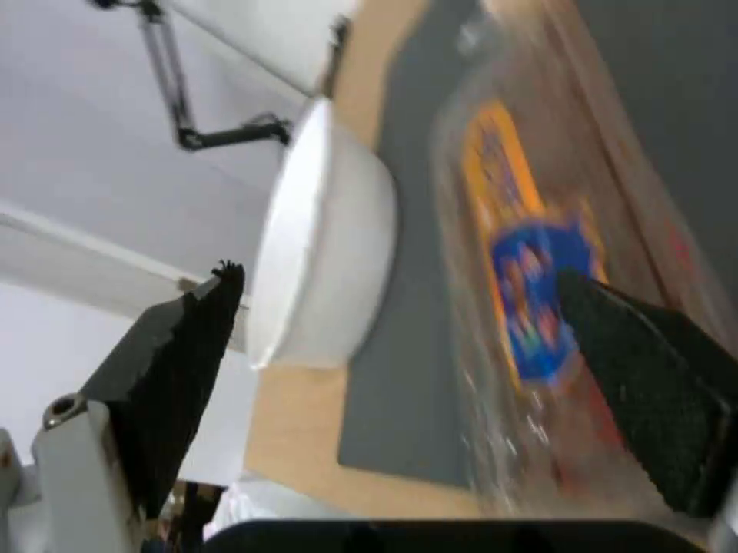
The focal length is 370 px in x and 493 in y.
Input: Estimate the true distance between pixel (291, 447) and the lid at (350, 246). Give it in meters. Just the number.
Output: 0.268
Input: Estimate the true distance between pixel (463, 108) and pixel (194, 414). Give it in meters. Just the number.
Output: 0.297
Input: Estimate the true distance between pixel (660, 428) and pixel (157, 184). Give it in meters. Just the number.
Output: 1.195
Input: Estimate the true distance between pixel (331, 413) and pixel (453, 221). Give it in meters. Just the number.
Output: 0.218
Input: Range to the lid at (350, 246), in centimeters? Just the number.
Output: 33.3
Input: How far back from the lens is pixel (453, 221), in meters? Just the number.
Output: 0.301
